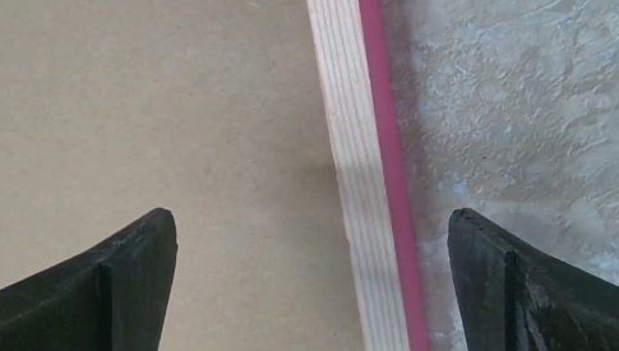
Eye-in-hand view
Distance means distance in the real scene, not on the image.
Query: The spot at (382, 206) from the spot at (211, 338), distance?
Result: The distance separating the spot at (382, 206) and the spot at (211, 338) is roughly 3.5 in.
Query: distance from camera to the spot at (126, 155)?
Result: The spot at (126, 155) lies at roughly 8.0 in from the camera.
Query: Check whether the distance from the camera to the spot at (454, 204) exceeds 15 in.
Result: No.
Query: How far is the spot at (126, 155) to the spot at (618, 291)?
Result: A straight line from the spot at (126, 155) to the spot at (618, 291) would be 6.5 in long.
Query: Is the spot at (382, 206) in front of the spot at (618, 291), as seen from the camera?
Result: No.
